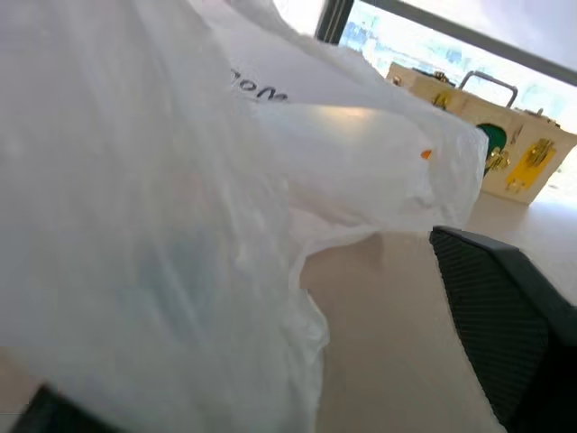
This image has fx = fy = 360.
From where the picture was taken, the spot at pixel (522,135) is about 49.9 centimetres away.
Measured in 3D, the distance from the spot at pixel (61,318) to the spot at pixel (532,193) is 63.6 centimetres.
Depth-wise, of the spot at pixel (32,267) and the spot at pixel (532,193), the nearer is the spot at pixel (32,267).
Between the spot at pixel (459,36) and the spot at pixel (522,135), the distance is 43.2 centimetres.
